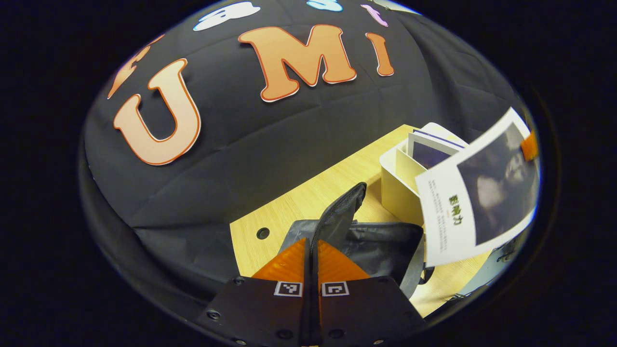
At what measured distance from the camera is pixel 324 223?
0.487 ft

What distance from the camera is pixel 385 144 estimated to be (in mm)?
697

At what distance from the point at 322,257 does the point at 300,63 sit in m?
0.515

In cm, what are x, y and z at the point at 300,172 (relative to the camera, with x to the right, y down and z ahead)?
(-2.9, -2.2, 60.6)

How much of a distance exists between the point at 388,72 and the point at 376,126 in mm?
343

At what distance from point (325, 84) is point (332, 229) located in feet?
1.645

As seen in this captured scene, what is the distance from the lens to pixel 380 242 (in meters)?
0.320

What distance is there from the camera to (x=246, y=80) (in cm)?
30.8

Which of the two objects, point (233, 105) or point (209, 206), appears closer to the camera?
point (233, 105)

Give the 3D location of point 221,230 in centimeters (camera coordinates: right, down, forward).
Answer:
(-38.3, 27.1, 57.4)

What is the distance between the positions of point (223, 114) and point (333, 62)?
0.405 meters

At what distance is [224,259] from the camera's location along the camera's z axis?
22.17 inches

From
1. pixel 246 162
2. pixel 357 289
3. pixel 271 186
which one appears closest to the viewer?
pixel 357 289

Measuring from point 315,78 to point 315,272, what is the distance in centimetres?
53.1

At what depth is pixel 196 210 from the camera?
0.461m

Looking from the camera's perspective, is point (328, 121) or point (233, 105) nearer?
point (233, 105)

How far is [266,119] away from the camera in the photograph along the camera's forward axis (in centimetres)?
41.2

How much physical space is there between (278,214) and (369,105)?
2.166ft

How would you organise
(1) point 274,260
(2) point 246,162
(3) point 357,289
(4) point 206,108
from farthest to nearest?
1. (2) point 246,162
2. (4) point 206,108
3. (1) point 274,260
4. (3) point 357,289

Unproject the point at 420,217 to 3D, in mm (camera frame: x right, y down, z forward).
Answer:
(272, 111, 288)

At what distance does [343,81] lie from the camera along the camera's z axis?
0.452m

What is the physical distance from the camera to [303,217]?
528 mm

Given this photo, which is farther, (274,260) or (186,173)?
(186,173)
